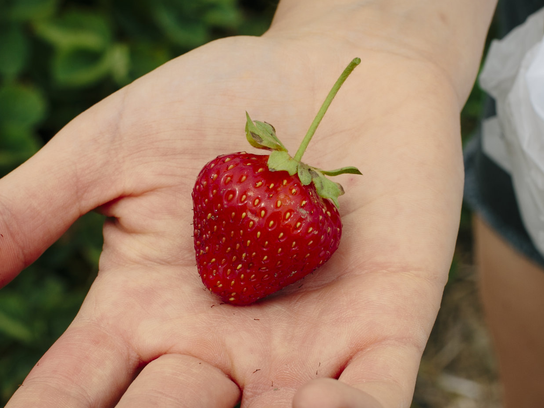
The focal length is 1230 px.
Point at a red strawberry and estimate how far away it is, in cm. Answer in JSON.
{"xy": [266, 215], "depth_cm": 29.7}
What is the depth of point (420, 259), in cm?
28.9
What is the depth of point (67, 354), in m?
0.28
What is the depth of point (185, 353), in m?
0.29
